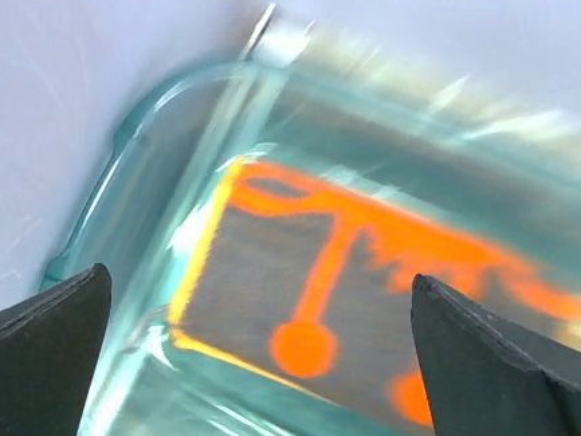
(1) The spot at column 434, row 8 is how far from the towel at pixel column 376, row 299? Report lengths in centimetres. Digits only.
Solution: 18.1
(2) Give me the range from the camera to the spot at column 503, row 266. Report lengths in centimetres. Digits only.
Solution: 33.4
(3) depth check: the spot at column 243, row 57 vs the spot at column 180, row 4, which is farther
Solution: spot at column 243, row 57
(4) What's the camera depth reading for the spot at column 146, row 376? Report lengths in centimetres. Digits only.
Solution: 36.9
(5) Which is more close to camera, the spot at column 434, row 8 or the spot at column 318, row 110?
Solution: spot at column 434, row 8
